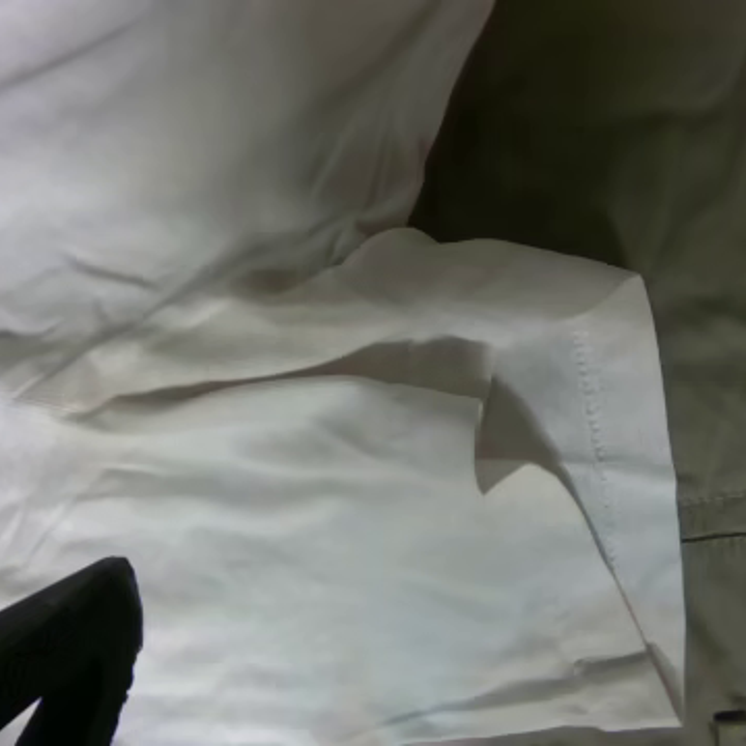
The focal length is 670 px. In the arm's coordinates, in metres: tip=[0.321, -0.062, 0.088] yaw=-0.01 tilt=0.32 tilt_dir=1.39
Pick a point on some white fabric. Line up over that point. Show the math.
White fabric: pixel (353, 442)
Where the gripper would land: (450, 462)
Error right in the image ~ -0.026 m
Error up in the image ~ 0.006 m
Image right, in the arm's axes = (cos(yaw), sin(yaw)) = (cos(-0.01), sin(-0.01)) = (1.000, -0.010)
Image up, in the arm's axes = (-sin(yaw), cos(yaw)) = (0.010, 1.000)
Move = error right * image right + error up * image up = -0.026 * (1.000, -0.010) + 0.006 * (0.010, 1.000) = (-0.026, 0.006) m
New position = tip + move = (0.321, -0.062) + (-0.026, 0.006) = (0.295, -0.056) m
Distance to move = sqrt((-0.026)**2 + 0.006**2) = 0.027 m
Lined up to begin with (within 0.02 m)? 0.027 >= 0.02, so no
